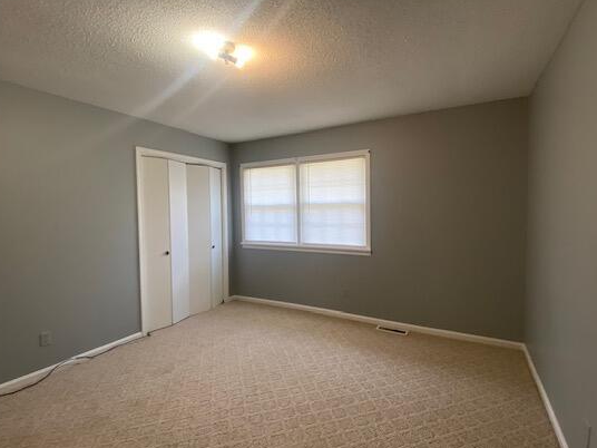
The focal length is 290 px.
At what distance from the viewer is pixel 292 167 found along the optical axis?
14.1 ft

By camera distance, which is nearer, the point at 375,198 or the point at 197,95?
the point at 197,95

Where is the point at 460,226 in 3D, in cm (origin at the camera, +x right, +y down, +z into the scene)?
(178, 3, 318)

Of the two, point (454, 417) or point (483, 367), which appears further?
point (483, 367)

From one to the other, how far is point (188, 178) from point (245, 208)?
100 cm

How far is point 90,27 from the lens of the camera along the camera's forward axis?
69.9 inches

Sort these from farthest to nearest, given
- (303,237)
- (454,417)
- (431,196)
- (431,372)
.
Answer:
(303,237)
(431,196)
(431,372)
(454,417)

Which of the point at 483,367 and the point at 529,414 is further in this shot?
the point at 483,367

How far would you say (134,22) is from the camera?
173cm

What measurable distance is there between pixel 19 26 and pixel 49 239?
1761 millimetres

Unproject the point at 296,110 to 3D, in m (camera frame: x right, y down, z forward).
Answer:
(-0.02, -1.27, 3.28)

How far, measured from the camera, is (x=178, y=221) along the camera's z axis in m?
3.96

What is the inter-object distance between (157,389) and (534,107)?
4089 millimetres

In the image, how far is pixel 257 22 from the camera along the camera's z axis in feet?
5.71

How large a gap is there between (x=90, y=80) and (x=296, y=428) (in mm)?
3145

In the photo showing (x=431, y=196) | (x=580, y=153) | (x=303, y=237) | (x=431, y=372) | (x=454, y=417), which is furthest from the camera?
(x=303, y=237)

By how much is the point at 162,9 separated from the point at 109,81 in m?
1.25

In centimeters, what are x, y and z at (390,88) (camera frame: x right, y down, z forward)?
(85, -125, 268)

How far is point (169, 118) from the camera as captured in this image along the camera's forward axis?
11.6 ft

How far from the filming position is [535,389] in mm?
2293

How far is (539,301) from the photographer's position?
2350 millimetres

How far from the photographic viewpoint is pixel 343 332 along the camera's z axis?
11.5 feet

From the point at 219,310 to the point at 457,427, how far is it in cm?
332
